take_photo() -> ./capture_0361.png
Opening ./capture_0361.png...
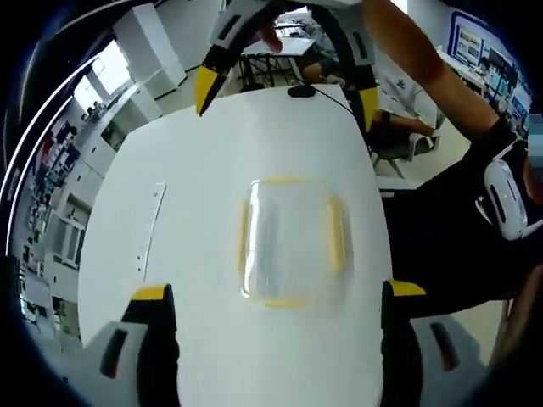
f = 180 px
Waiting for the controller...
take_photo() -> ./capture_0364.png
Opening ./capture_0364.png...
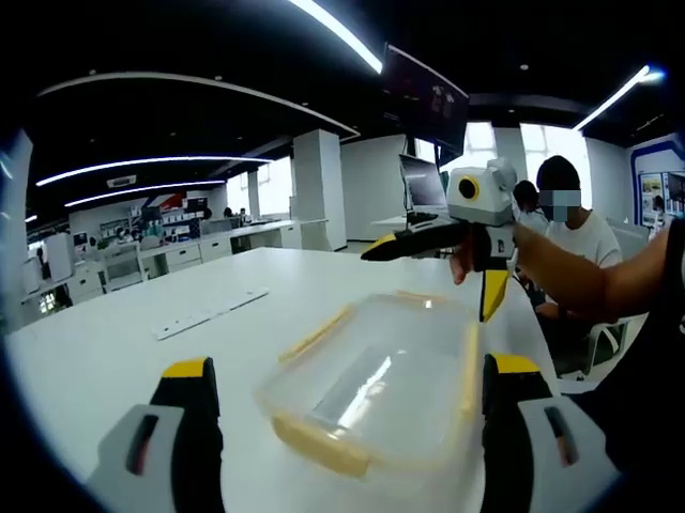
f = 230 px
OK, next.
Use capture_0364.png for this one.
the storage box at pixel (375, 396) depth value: 8 inches
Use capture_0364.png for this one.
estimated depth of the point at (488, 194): 8 inches
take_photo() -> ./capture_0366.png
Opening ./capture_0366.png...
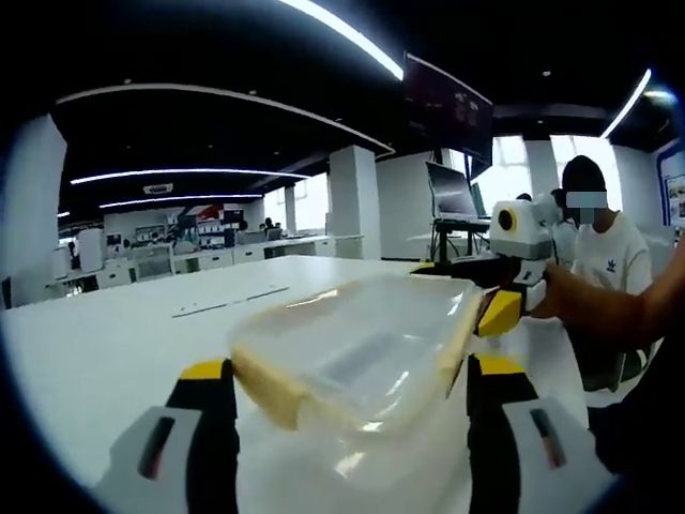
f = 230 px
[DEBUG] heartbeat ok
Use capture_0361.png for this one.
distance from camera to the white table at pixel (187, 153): 20 inches
